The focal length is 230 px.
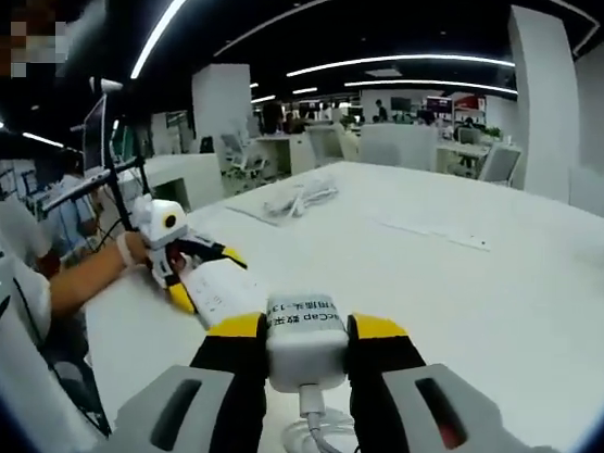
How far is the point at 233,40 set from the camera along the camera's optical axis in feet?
10.37

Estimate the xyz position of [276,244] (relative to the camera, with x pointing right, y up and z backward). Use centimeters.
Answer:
(-5.0, -3.6, -44.4)

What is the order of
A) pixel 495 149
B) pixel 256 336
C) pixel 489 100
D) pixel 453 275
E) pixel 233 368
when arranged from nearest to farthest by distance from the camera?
1. pixel 233 368
2. pixel 256 336
3. pixel 453 275
4. pixel 495 149
5. pixel 489 100

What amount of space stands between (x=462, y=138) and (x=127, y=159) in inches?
174.20

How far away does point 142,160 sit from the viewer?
136.9 centimetres

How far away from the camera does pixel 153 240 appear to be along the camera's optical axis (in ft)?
0.99

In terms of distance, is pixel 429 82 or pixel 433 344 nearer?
pixel 433 344

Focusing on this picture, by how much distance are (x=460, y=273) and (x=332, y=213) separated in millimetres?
337

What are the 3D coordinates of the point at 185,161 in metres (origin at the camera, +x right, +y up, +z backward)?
(-1.136, 0.621, -1.960)

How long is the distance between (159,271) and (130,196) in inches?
71.38

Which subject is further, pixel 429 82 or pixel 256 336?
pixel 429 82

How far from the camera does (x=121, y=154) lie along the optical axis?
118.2 centimetres

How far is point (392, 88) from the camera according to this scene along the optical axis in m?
4.55

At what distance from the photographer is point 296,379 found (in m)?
0.09

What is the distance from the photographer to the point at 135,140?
50.04 inches

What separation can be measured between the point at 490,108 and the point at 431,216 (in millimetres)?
5480

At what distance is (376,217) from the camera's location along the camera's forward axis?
1.735ft

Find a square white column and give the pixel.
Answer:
(542, 100)
